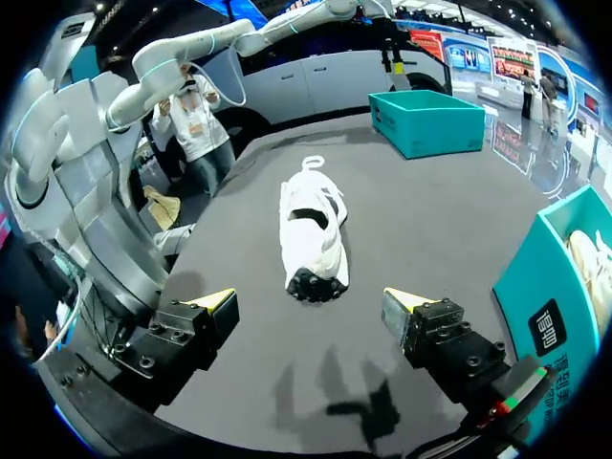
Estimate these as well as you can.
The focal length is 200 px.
Given point (295, 80) and the shoe at pixel (311, 234), return the one farther from the camera.
Point (295, 80).
Given point (240, 305) and point (408, 293), return the one farther from the camera.
Point (240, 305).
Given point (447, 295) and point (375, 99), return the one farther from the camera.
Point (375, 99).
Given point (455, 228) and point (340, 348), return the one farther from the camera.
Point (455, 228).
Not the pixel distance, the real one: how far is point (240, 305) from the shoe at pixel (311, 234) (centimetres)?
17.4 centimeters.
What distance is there between point (408, 293) and point (295, 80) (centimetres)?
267.3 centimeters.
